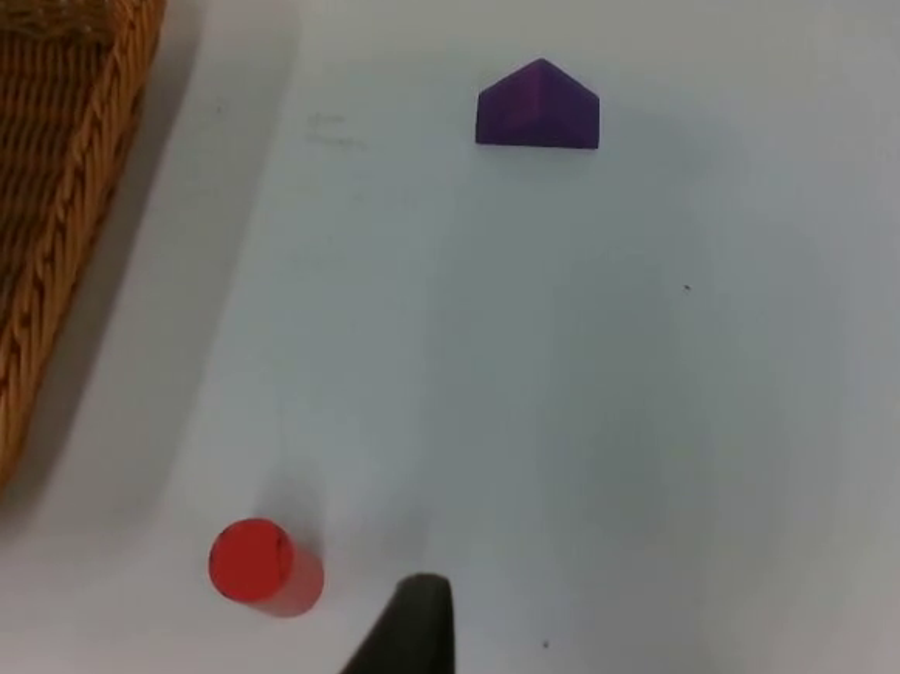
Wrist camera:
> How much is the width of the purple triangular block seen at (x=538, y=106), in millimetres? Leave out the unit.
39
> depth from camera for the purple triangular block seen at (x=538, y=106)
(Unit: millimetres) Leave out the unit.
426
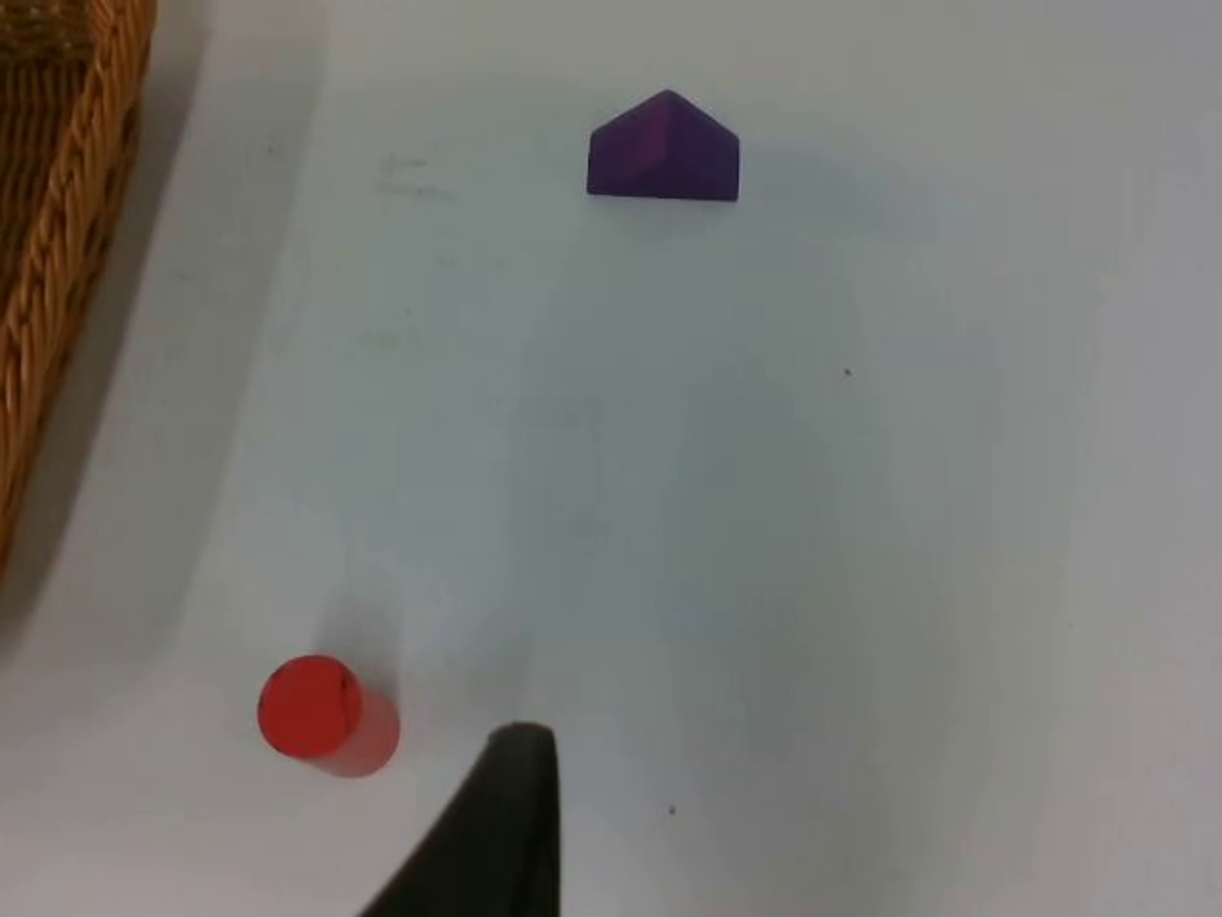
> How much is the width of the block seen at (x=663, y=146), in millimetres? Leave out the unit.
41
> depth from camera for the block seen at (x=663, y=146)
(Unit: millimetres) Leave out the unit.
426
